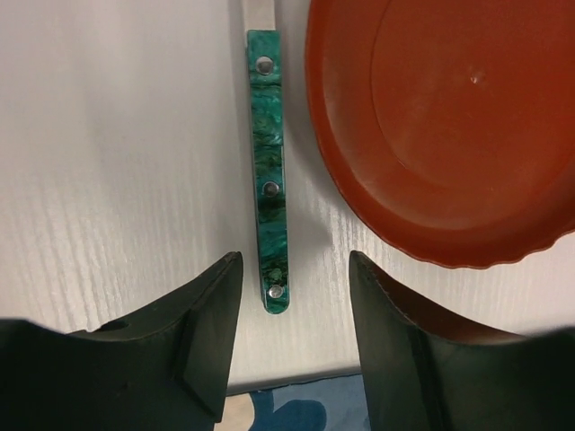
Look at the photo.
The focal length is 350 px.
Query: Need to know how much deeper the point at x=30, y=209 is than the point at x=479, y=329. In cm, please. Just the number.
Result: 6.2
Query: Say how far the point at x=247, y=188 is from the point at x=479, y=329. In cm, please. Just the number.
Result: 10.2
Query: the depth at the point at x=60, y=76 (cm)? Just the number.
Result: 12.4
Query: What's the distance to the point at x=186, y=256 from the camera position (cm)? Just the number.
Result: 15.0
